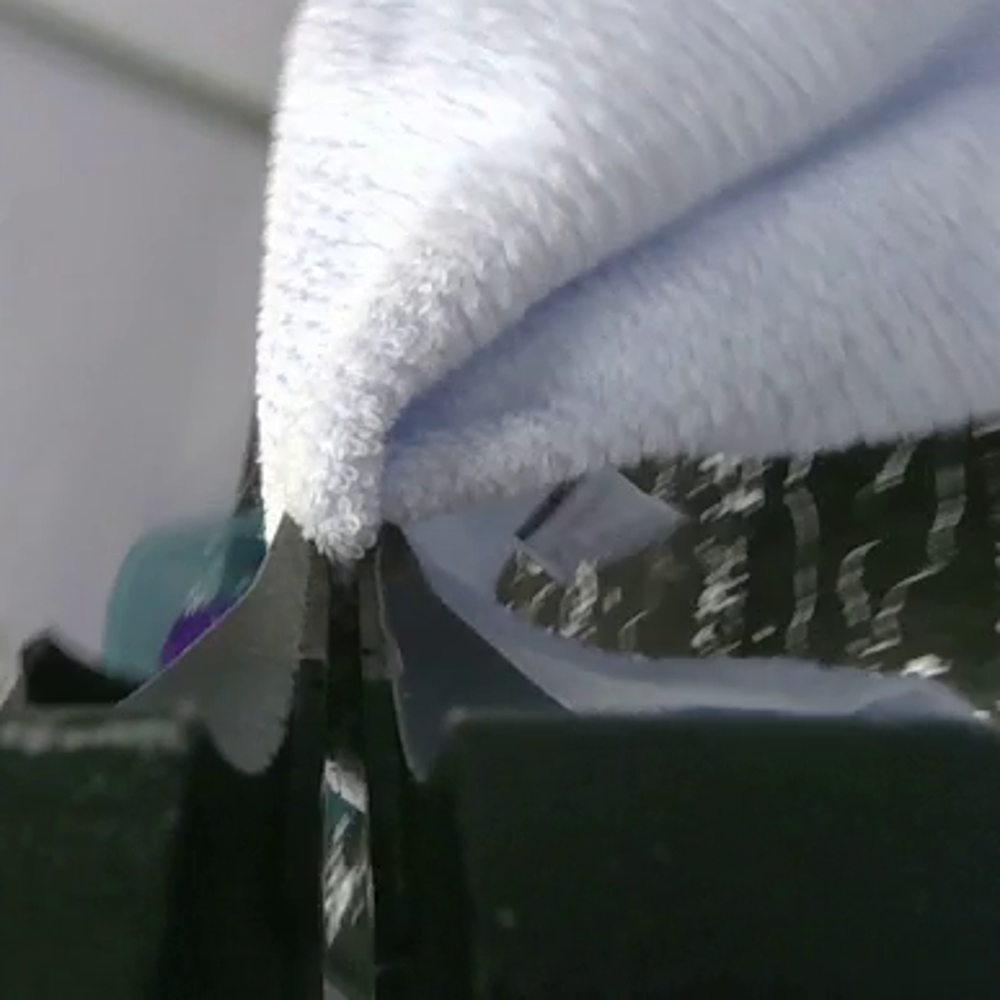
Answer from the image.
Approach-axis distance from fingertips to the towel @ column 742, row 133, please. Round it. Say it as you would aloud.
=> Five centimetres
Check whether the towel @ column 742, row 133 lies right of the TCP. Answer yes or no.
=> Yes
